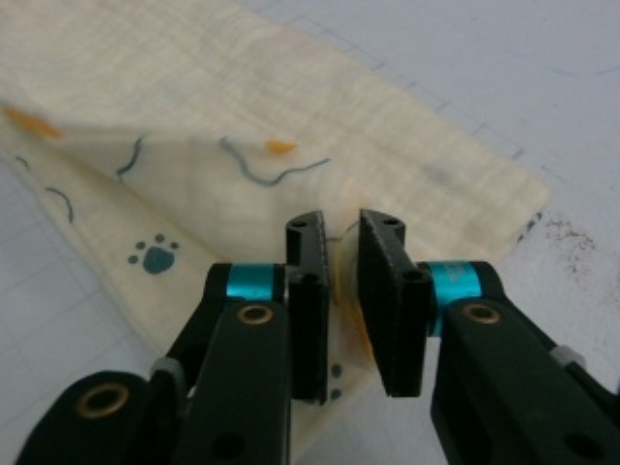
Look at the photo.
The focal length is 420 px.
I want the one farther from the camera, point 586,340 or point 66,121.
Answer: Point 66,121.
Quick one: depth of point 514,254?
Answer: 5.8 inches.
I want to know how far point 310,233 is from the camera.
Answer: 3.6 inches.
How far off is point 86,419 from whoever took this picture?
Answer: 1.9 inches.
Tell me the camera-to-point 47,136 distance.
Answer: 6.1 inches.
